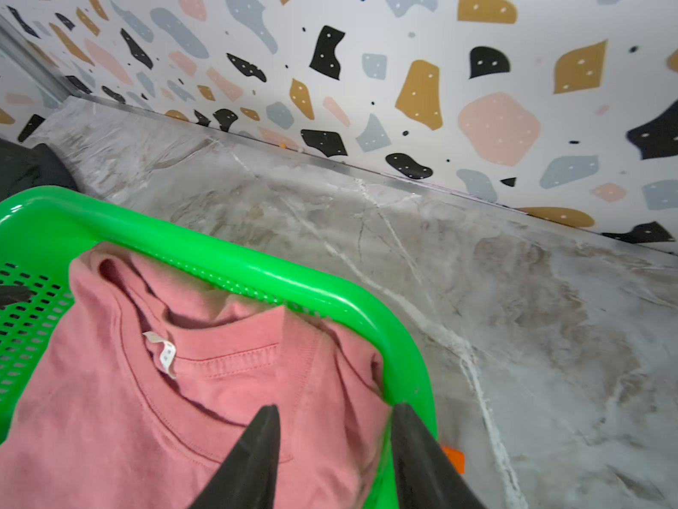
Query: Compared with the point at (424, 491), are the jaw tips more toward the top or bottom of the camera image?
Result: Top.
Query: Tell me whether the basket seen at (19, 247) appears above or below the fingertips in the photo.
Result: Above.
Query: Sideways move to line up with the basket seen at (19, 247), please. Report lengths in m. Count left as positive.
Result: 0.273
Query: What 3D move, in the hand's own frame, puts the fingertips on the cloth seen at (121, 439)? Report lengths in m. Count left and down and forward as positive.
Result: (0.141, 0.095, 0.053)
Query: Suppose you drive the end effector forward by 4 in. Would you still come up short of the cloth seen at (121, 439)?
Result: Nope.
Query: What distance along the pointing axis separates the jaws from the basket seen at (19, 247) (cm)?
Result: 15.7
